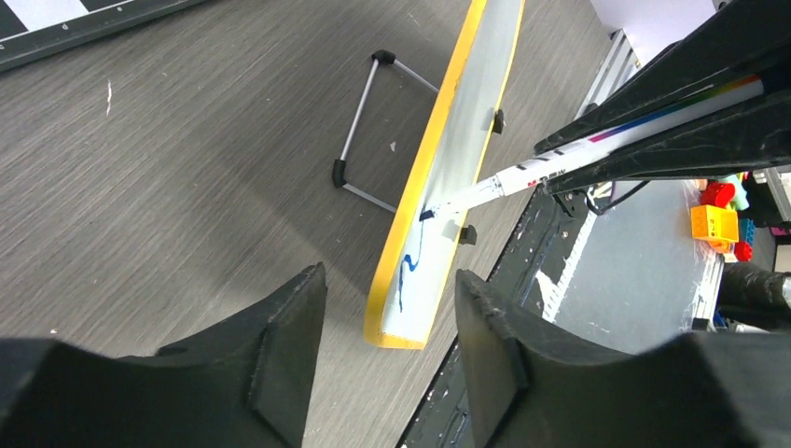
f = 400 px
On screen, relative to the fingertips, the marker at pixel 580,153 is higher.
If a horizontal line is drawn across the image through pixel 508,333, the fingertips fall above it.
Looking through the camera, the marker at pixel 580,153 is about 15.0 centimeters away.
